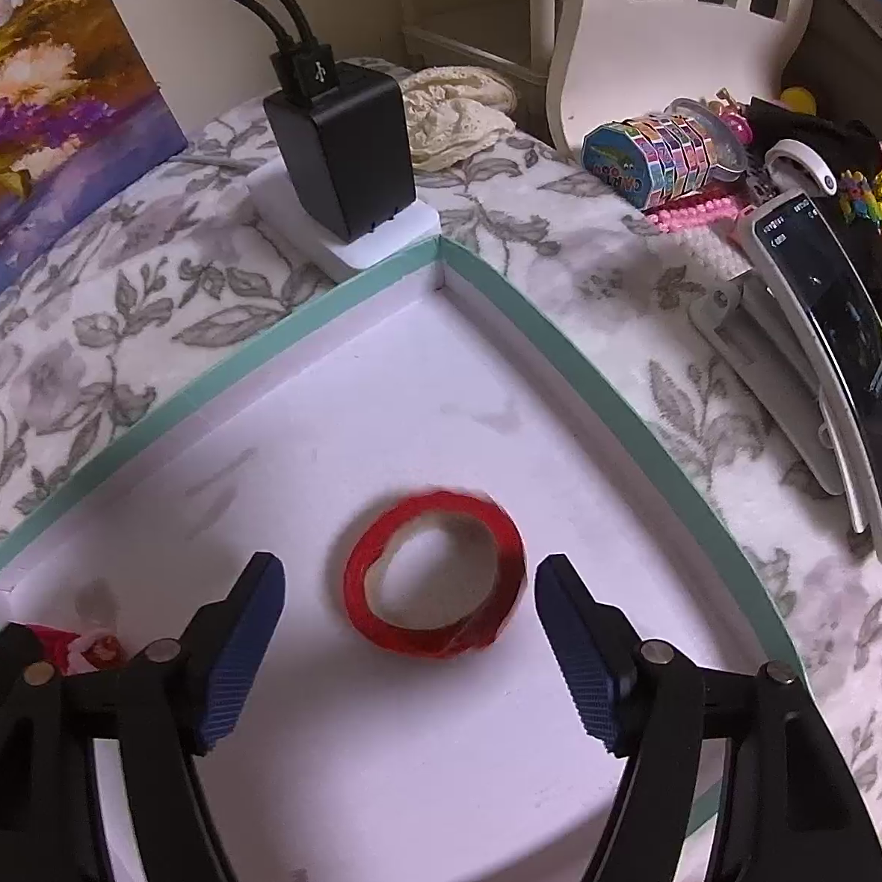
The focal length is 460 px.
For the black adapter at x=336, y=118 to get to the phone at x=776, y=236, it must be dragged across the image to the right.
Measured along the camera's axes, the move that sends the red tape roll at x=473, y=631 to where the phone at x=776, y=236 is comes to 119 millimeters to the right, 139 millimeters up and 20 millimeters back.
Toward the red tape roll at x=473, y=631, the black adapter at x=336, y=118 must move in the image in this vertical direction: down.
